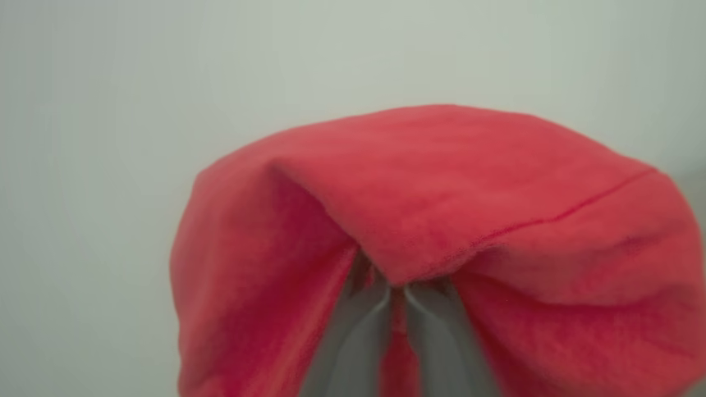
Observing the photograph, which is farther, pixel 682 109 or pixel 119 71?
pixel 682 109

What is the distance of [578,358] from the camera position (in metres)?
0.080

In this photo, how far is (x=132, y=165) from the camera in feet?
1.920

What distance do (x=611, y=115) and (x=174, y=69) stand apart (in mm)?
805

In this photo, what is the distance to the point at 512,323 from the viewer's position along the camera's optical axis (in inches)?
3.38

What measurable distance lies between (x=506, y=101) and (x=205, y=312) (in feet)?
2.312

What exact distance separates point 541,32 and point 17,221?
33.32 inches

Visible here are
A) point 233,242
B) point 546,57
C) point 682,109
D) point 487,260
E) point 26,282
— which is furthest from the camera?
point 682,109

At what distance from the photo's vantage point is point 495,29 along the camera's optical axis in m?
0.647

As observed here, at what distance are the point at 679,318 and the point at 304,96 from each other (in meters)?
0.582

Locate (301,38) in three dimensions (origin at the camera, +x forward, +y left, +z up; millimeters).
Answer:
(583, 70, 227)

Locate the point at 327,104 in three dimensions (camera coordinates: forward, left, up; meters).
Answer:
(0.625, 0.035, 0.144)

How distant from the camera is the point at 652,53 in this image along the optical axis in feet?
2.440

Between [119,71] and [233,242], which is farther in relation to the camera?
[119,71]

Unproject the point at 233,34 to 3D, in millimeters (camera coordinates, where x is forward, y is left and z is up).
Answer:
(559, 157, 220)

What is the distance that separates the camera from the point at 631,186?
81 mm

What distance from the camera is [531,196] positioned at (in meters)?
0.081

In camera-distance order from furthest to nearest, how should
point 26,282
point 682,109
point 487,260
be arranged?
point 682,109 > point 26,282 > point 487,260

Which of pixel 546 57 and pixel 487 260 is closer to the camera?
pixel 487 260

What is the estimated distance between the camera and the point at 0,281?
591 millimetres

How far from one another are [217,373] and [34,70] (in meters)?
0.570

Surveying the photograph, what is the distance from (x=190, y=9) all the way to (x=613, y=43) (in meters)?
0.733

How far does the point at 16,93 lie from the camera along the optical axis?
52.2 cm
